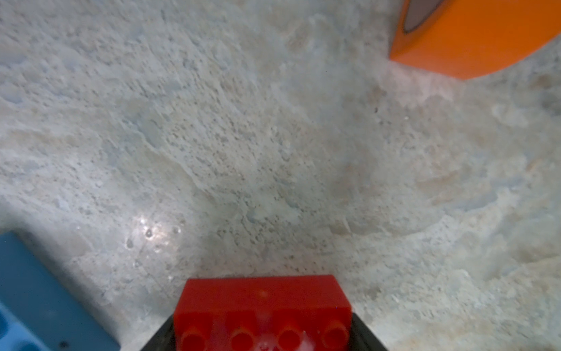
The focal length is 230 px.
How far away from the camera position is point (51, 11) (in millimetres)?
72

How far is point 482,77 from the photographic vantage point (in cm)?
9.8

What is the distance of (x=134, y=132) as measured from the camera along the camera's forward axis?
3.20 inches

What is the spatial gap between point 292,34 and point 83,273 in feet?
0.395

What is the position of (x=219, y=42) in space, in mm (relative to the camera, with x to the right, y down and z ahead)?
(-22, -43, 82)

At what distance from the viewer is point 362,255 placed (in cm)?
10.3

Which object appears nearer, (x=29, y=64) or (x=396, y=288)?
(x=29, y=64)

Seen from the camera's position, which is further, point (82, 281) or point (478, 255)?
point (478, 255)

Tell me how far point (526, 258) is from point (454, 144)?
0.067m

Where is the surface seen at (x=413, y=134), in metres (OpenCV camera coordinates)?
(0.053, -0.015, 0.097)

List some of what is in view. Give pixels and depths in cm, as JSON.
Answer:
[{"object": "red lego brick", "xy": [262, 322], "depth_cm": 7.7}, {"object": "blue brick", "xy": [12, 318], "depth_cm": 6.9}, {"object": "orange round-topped brick", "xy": [493, 25], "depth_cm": 6.9}]

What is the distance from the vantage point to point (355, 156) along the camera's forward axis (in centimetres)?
9.6

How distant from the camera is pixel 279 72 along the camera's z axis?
8.7cm

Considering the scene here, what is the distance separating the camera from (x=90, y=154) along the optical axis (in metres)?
0.080

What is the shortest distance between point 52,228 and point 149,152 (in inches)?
1.93

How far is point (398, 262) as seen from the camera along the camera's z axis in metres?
0.106

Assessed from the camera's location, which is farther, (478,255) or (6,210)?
(478,255)

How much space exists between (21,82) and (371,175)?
13.1 cm
